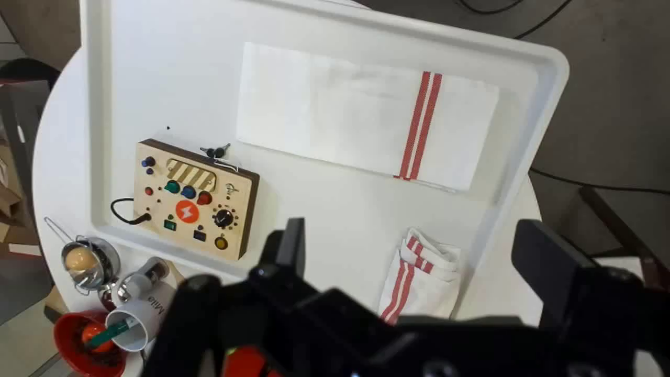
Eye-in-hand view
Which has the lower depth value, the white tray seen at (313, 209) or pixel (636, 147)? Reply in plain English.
The white tray seen at (313, 209) is closer to the camera.
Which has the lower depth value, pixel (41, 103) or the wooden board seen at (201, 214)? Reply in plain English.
The wooden board seen at (201, 214) is closer to the camera.
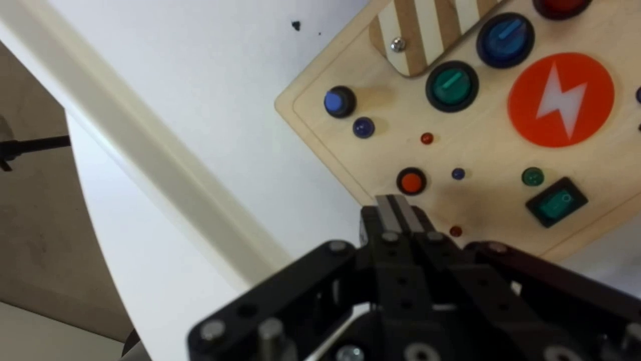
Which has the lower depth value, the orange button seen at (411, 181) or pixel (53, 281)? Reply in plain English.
The orange button seen at (411, 181) is closer to the camera.
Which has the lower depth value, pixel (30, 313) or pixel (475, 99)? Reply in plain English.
Pixel (475, 99) is closer to the camera.
